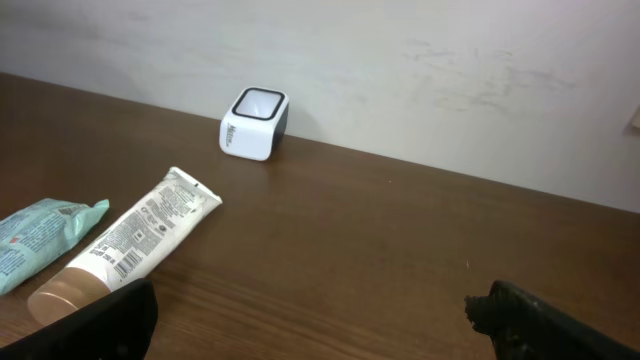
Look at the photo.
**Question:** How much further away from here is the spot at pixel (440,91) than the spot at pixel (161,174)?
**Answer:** About 0.077 metres.

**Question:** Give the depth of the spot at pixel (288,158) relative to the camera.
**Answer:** 0.563 metres, roughly.

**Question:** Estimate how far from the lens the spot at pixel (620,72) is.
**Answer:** Its depth is about 0.465 metres.

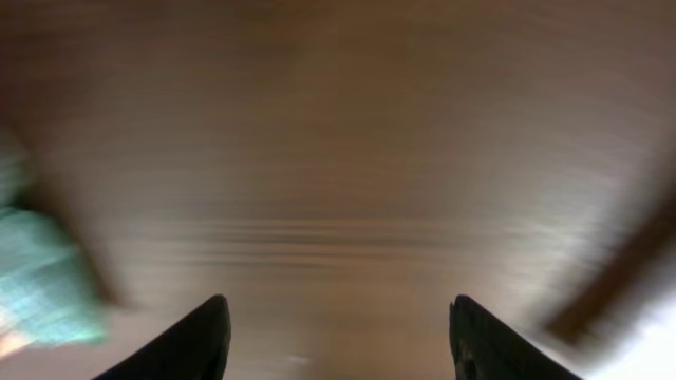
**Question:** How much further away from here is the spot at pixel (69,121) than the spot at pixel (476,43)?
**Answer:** About 0.061 metres.

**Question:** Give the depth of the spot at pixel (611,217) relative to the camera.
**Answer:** 0.176 metres, roughly.

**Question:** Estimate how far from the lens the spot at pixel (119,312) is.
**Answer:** Its depth is about 0.289 metres.

